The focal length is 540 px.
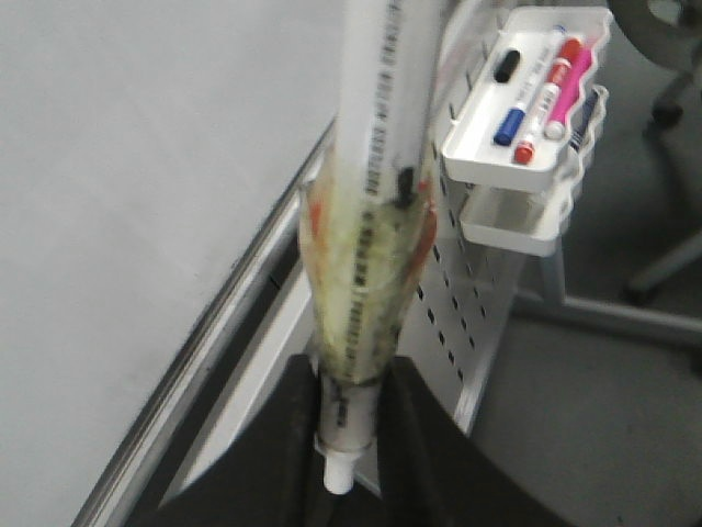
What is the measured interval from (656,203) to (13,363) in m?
1.194

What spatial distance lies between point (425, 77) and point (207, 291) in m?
0.170

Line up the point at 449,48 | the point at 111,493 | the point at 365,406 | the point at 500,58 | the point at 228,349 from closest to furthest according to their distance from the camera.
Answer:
the point at 365,406 → the point at 111,493 → the point at 228,349 → the point at 449,48 → the point at 500,58

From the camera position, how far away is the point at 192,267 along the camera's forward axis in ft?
0.704

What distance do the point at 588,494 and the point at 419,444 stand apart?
3.006 ft

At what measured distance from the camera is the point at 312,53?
256mm

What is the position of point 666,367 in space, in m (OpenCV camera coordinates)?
(0.528, 0.211, 0.916)

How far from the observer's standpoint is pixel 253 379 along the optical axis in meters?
0.263

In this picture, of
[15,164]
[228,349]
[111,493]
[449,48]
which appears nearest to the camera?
[15,164]

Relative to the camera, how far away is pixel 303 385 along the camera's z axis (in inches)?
3.82

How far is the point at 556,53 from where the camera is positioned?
18.61 inches

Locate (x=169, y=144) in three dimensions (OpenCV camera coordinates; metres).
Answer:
(-0.066, -0.035, 0.195)

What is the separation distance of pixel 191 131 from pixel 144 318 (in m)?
0.071

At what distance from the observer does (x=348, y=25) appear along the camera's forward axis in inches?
2.96

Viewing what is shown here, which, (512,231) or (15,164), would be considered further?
(512,231)

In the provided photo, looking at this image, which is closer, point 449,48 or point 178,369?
point 178,369

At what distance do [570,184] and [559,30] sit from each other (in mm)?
139

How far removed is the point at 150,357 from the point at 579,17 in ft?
1.528

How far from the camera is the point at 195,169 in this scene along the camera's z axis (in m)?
0.208

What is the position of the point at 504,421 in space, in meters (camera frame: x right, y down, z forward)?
(0.263, 0.310, 0.940)

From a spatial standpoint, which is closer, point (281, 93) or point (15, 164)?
point (15, 164)

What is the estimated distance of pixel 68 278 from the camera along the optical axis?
17.2cm

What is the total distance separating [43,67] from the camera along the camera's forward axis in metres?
0.155
